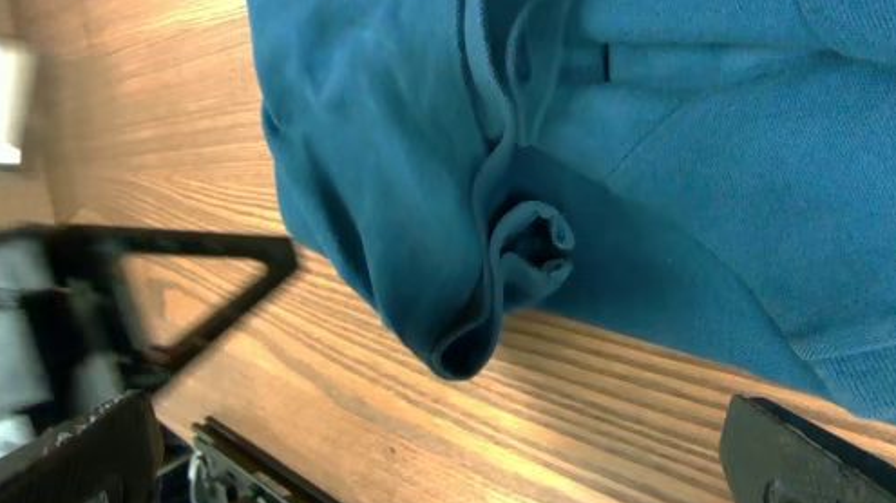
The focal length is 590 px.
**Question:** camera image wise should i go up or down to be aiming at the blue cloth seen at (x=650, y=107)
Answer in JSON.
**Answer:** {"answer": "up"}

